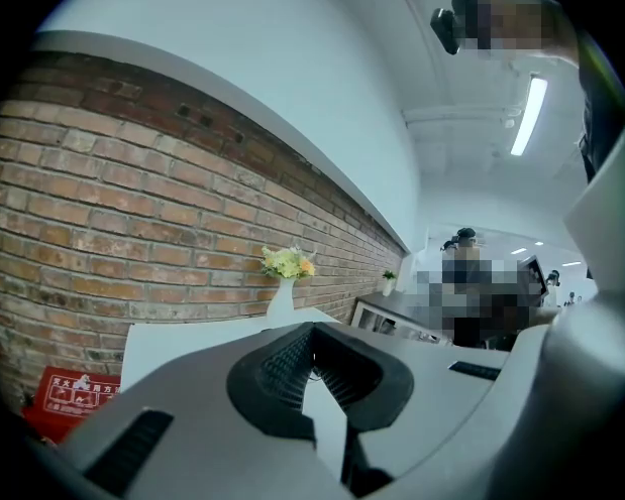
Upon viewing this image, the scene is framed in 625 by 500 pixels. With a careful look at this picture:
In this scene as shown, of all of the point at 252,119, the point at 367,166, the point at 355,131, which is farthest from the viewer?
the point at 367,166

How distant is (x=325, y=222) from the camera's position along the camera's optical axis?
782mm

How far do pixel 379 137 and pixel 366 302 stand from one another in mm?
1248

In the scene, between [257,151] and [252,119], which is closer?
[252,119]

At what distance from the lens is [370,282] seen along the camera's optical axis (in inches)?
57.43

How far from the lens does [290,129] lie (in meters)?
0.396

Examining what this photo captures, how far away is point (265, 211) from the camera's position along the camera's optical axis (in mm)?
523

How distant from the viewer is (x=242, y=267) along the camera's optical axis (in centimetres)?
49.7

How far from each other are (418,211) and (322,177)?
9.159 ft

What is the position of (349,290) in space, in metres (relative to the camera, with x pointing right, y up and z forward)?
(0.289, -0.317, 1.139)

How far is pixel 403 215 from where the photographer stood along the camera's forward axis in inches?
60.77

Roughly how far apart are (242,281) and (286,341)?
48.6 cm

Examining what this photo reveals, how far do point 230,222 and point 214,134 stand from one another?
27.6 centimetres

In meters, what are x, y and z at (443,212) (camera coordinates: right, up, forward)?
(2.456, 0.709, 2.296)

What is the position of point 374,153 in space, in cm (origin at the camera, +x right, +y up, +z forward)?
(37.3, 58.4, 79.6)

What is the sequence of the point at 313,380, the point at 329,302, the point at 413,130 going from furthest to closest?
the point at 413,130, the point at 329,302, the point at 313,380

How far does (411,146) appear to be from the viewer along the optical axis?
1628 millimetres

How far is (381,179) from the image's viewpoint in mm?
921

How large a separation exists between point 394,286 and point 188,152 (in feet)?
9.936

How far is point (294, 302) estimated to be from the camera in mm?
717

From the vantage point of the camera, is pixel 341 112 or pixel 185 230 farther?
pixel 341 112

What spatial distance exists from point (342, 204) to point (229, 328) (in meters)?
0.820

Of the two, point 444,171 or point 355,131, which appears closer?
point 355,131
